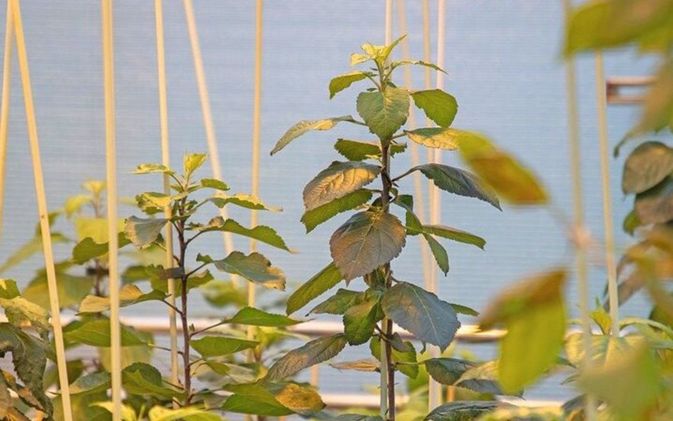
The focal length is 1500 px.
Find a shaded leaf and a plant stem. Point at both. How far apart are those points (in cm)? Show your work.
Shaded leaf: pixel (307, 127), depth ≈ 166.4 cm
Plant stem: pixel (389, 280), depth ≈ 168.0 cm
Gap in the image plane ≈ 19.4 cm
Depth gap = 168.0 − 166.4 = 1.6 cm
Straight-line distance = √(gap in the image plane² + depth gap²) = √(19.4² + 1.6²) = 19.5 cm
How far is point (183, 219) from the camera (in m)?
1.782
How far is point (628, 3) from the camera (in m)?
0.751
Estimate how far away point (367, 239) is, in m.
1.580
